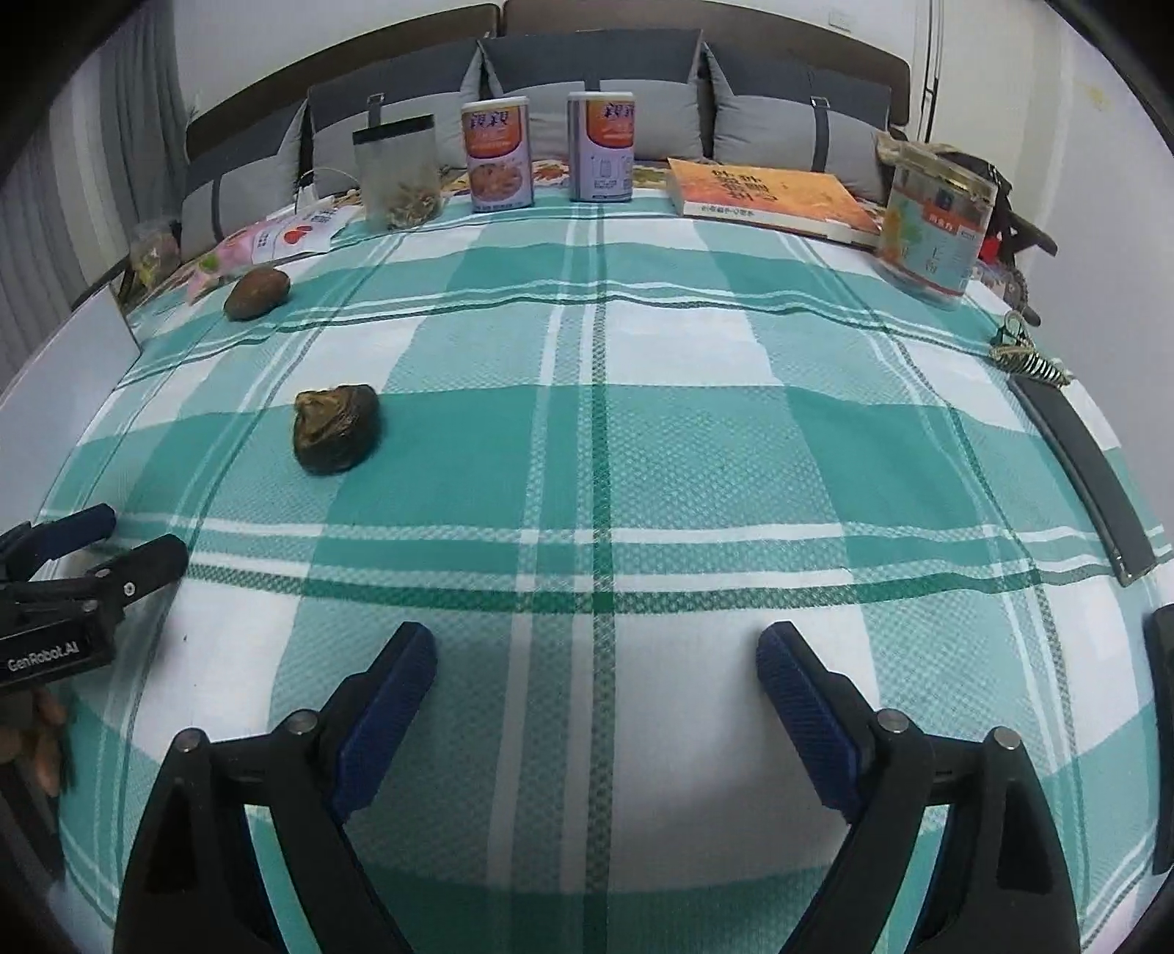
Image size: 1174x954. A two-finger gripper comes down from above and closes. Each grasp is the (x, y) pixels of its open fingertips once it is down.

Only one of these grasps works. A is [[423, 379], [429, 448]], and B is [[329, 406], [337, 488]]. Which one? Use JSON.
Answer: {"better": "B", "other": "misses"}

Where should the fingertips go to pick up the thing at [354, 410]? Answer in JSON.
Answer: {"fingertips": [[258, 470], [440, 416]]}

